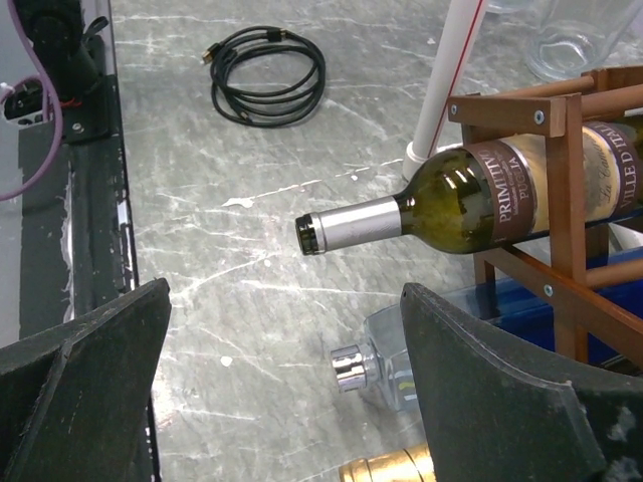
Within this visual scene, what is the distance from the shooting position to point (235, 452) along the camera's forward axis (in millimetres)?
368

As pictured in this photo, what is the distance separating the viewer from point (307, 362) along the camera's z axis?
40.5cm

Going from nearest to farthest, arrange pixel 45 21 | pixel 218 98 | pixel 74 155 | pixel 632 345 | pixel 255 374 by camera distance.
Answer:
pixel 632 345 → pixel 255 374 → pixel 45 21 → pixel 74 155 → pixel 218 98

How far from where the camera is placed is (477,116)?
31.4cm

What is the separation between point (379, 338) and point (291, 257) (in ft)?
0.520

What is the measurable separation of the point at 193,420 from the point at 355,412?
0.143 m

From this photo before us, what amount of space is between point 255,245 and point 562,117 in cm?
30.6

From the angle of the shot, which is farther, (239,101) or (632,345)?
(239,101)

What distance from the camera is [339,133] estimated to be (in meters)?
0.534

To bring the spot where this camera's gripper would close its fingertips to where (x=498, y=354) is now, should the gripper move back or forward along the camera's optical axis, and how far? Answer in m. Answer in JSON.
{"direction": "back", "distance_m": 0.063}

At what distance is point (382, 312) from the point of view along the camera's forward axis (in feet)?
1.150

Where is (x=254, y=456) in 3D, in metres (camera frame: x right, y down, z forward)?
(-0.057, 0.183, 0.367)

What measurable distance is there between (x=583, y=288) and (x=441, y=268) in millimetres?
199

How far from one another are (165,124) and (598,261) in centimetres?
49.1

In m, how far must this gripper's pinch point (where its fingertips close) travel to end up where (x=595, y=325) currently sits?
0.187

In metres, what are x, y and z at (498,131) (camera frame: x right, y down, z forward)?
(0.125, -0.078, 0.314)

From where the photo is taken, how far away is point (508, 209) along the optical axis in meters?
0.278

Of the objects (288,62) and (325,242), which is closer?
(325,242)

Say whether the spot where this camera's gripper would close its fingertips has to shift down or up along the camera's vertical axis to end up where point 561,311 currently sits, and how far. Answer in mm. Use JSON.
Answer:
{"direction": "down", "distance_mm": 25}

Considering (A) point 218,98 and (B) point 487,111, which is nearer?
(B) point 487,111

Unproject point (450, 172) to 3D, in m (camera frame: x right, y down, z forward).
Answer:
(0.084, -0.045, 0.288)

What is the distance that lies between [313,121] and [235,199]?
0.145m

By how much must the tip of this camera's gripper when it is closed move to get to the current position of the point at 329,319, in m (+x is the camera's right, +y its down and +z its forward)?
(0.020, 0.058, 0.275)

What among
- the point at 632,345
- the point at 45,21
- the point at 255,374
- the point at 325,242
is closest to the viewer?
the point at 632,345

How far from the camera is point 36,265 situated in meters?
0.446

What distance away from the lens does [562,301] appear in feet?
0.867

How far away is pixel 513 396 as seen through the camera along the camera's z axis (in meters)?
0.072
